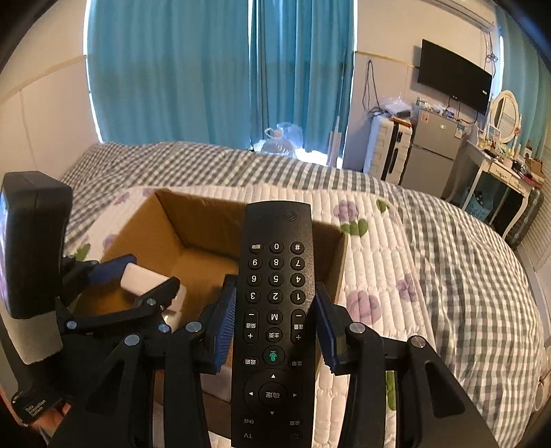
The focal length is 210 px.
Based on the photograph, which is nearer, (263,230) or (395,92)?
(263,230)

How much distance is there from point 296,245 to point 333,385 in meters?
0.16

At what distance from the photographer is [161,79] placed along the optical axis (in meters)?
0.83

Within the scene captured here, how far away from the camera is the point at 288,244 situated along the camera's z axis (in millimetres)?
118

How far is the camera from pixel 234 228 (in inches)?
8.84

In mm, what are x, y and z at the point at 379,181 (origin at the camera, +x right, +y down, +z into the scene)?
(214, -104, 391)

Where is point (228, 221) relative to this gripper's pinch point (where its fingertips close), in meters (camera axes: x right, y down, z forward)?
(-0.049, -0.047, 0.089)

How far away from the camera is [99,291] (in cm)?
15.3

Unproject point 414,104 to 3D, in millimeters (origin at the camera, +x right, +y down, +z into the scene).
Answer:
(1076, -981, 1160)

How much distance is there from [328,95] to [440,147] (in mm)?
1068

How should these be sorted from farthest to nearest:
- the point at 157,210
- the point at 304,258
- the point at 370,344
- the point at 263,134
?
the point at 263,134
the point at 157,210
the point at 304,258
the point at 370,344

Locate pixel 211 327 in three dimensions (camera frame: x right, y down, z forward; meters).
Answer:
(-0.025, 0.037, 0.074)

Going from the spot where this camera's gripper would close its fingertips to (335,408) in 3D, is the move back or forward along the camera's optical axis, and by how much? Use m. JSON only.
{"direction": "forward", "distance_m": 0.022}

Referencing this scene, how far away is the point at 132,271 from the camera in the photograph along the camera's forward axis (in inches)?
6.18

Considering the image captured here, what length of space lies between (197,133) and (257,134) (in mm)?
883

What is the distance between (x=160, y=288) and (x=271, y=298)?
91 mm

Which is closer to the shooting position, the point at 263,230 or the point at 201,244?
the point at 263,230

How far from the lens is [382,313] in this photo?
214 mm

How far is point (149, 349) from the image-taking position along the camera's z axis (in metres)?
0.06

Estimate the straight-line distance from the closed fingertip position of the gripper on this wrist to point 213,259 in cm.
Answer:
17.1

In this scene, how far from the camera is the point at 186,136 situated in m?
1.18

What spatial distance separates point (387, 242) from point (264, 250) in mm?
238

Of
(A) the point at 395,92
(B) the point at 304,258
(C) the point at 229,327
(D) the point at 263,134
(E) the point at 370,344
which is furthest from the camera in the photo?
(D) the point at 263,134

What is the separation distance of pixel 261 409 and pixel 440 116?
5.599ft

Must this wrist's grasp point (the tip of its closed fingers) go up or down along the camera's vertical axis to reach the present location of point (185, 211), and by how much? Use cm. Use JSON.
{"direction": "up", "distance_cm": 6.0}

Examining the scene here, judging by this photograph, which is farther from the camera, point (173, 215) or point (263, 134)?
point (263, 134)

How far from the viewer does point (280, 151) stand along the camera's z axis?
54.82 inches
